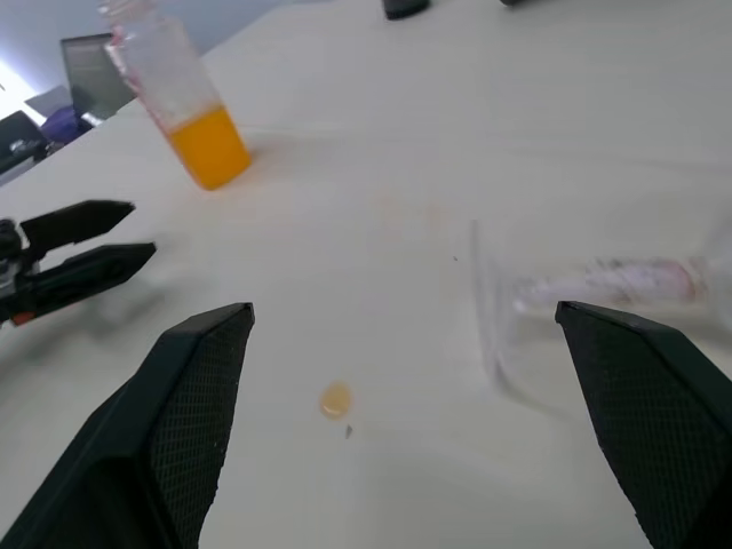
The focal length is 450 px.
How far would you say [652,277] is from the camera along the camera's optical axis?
19.4 cm

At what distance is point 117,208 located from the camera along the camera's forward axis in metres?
0.351

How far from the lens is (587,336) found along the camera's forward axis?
91 mm

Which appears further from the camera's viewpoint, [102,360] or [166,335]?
[102,360]

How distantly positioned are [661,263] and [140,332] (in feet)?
1.008

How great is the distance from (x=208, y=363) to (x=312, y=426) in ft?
0.495

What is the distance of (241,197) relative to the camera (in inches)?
15.43

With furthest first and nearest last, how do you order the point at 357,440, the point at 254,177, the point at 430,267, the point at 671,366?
the point at 254,177, the point at 430,267, the point at 357,440, the point at 671,366

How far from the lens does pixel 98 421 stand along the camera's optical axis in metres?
0.060

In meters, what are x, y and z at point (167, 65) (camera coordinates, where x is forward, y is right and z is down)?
(0.353, -0.152, -0.166)

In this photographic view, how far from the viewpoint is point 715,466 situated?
62 millimetres

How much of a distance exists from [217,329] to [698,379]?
7.6 centimetres

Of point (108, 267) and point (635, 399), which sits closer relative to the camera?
point (635, 399)

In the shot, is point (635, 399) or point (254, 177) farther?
point (254, 177)

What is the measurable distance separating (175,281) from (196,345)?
0.284m

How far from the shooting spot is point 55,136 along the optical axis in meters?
1.076

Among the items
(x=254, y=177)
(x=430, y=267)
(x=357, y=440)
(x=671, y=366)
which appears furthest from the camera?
(x=254, y=177)

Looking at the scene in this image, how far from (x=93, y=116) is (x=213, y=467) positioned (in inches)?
48.21

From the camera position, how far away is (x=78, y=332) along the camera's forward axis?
0.330 m

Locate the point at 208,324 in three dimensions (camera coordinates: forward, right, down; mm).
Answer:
(81, -27, 9)

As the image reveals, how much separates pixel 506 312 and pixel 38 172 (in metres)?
0.674

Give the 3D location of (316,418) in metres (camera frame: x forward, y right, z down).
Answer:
(0.217, -0.021, 0.069)

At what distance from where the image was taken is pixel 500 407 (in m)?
0.189
